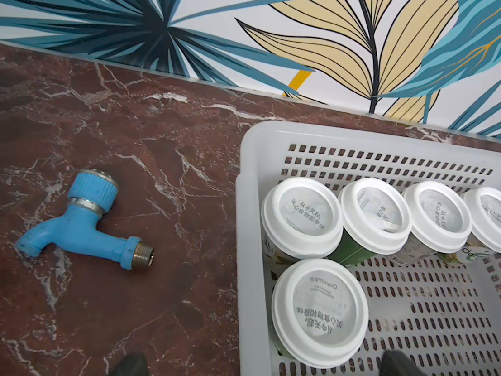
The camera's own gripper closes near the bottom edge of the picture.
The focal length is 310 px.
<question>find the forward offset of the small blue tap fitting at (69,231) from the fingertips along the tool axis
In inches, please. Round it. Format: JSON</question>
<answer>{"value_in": 6}</answer>
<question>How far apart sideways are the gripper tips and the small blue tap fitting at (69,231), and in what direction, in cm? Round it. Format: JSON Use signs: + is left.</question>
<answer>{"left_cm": 17}</answer>
